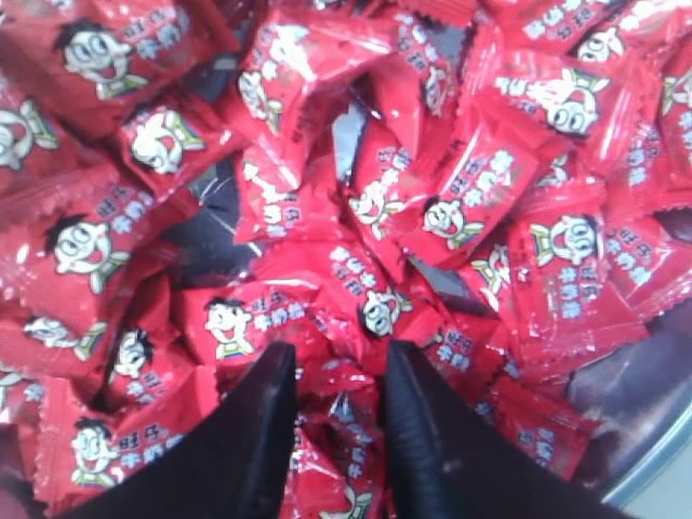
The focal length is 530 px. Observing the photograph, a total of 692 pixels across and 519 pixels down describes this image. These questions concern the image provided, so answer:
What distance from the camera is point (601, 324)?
5.37 inches

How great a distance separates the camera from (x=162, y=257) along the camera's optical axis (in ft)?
0.449

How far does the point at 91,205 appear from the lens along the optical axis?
118 mm

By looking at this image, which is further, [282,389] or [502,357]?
[502,357]

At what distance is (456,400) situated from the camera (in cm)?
9.0

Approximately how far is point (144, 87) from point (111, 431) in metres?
0.076

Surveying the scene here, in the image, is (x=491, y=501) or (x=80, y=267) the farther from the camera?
(x=80, y=267)

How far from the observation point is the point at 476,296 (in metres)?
0.147

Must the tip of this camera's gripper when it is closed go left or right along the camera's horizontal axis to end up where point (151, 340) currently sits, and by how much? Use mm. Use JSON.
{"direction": "left", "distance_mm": 47}

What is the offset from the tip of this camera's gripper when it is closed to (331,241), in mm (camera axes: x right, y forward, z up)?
(-3, 13, 31)

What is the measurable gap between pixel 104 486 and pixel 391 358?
0.237 ft

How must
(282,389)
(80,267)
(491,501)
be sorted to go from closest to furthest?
(491,501) → (282,389) → (80,267)

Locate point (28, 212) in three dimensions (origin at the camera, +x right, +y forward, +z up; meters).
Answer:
(-0.065, 0.111, 0.005)

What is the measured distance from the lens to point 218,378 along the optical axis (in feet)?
0.435

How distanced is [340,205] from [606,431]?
0.311 feet

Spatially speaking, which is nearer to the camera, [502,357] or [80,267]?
[80,267]

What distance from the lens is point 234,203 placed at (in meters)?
0.142

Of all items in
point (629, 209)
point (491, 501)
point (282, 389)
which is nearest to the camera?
point (491, 501)

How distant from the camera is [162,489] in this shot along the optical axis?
0.209ft

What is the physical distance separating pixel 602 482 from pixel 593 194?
2.94 inches

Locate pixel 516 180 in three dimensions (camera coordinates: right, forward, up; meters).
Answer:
(0.040, 0.125, 0.013)

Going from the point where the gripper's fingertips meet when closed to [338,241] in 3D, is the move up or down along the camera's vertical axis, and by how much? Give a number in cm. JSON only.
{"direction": "up", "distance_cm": 3.1}

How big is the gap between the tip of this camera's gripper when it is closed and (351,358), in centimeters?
1.4

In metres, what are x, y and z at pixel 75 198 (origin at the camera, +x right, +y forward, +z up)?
(-0.058, 0.116, 0.008)

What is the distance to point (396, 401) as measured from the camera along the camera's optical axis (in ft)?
0.332

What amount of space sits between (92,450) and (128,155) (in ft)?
0.219

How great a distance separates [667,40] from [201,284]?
0.130 m
